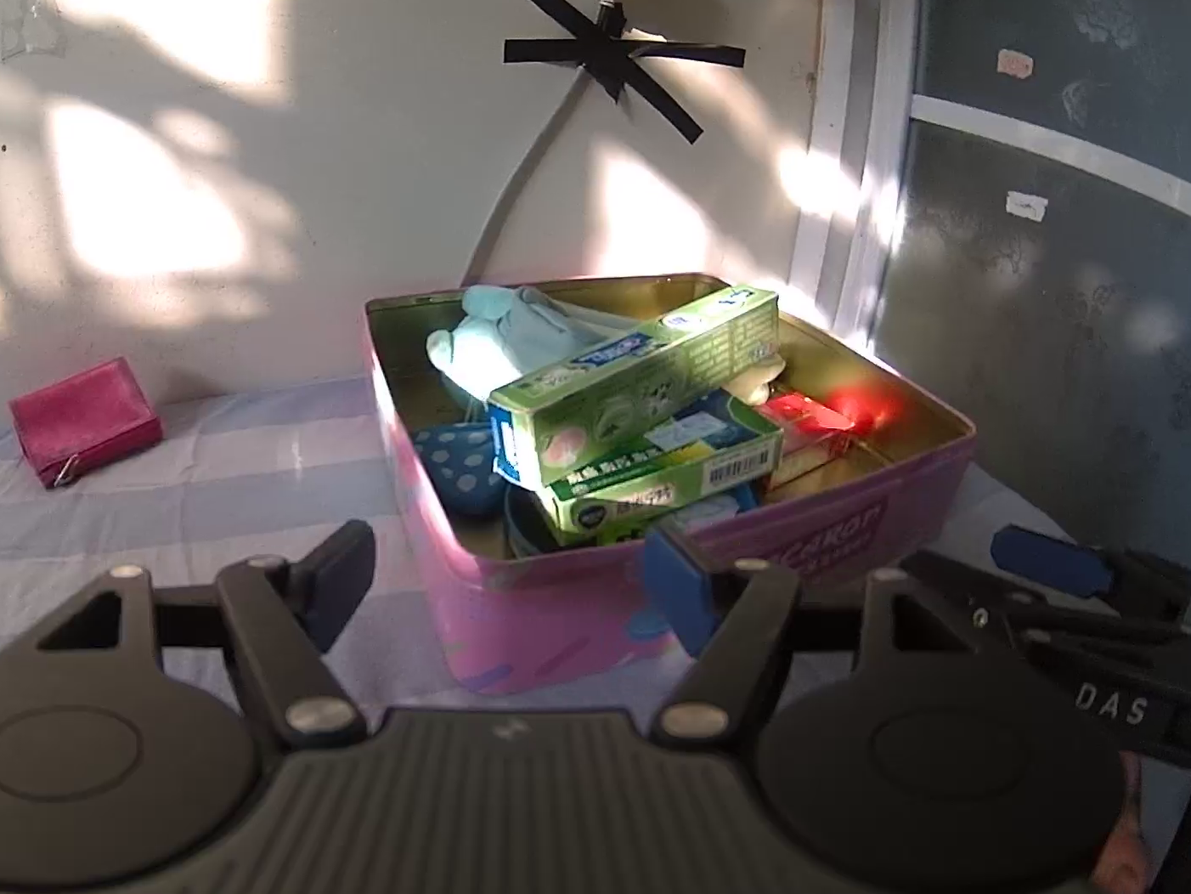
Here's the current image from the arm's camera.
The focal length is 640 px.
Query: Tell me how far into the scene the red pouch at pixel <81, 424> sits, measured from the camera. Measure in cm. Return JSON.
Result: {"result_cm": 32.0}
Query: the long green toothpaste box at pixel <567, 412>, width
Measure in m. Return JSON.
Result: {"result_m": 0.043}
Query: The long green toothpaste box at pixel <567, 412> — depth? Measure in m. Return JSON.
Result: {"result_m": 0.249}
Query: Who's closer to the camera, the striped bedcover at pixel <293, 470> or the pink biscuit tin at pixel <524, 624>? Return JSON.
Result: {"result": "pink biscuit tin"}
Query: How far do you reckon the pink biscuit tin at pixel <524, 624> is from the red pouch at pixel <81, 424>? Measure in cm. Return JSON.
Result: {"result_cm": 29.7}
